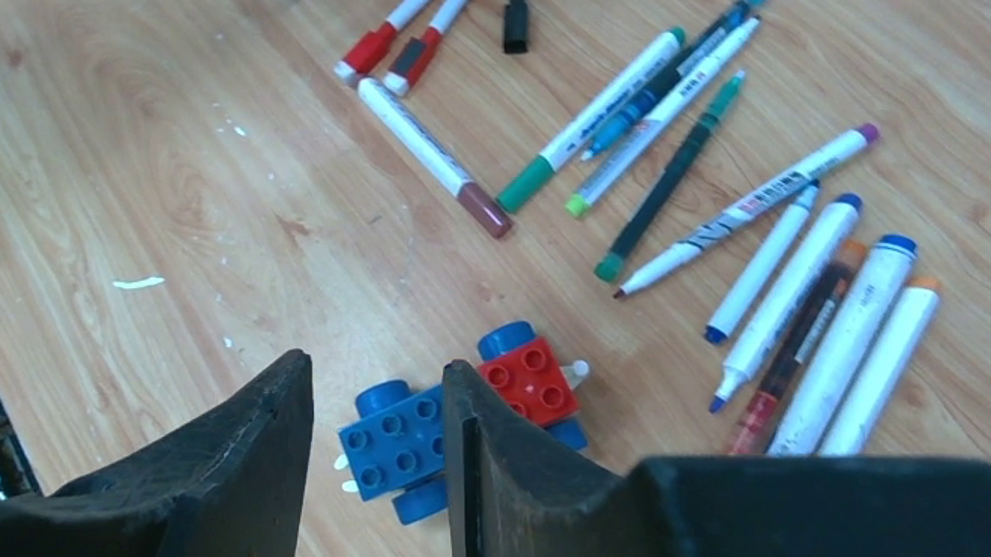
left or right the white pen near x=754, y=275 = right
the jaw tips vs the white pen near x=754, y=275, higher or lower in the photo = lower
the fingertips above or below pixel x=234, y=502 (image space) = above
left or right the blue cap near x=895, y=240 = right
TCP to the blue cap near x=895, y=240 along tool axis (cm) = 10.4
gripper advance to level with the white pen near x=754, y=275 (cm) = 10.4
